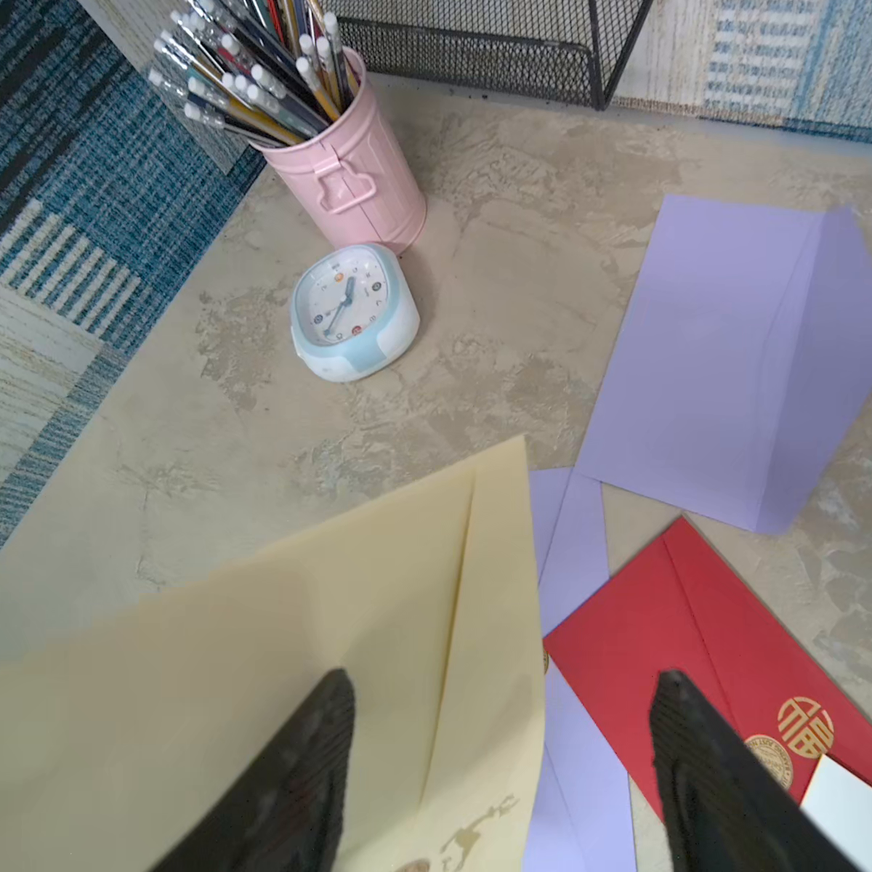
How much more must the gripper move forward for its fingers to be level with the purple envelope at (760, 337)? Report lengths in inches.

10.2 in

How much more must the gripper move forward for its fingers to be level with the red envelope at (673, 615)? Report lengths in inches.

5.8 in

Should the hand be moved left or right to match up with the red envelope at (673, 615)?

right

Relative to the gripper, is the purple envelope at (760, 337) on the left?

no

